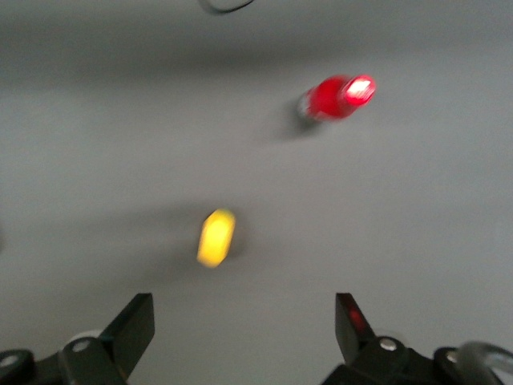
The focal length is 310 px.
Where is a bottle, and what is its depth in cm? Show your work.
Location: (333, 99)
Opposite edges: (329, 78), (343, 118)
Size in pixels = sqrt((343 - 329)^2 + (118 - 78)^2) = 42 px
Physical size: about 4.7 cm
Depth = focal length * physical size / size in pixels = 310 * 4.7 / 42 = 34.7 cm
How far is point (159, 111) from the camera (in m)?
0.432
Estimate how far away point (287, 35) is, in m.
0.427
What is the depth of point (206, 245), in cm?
41.9
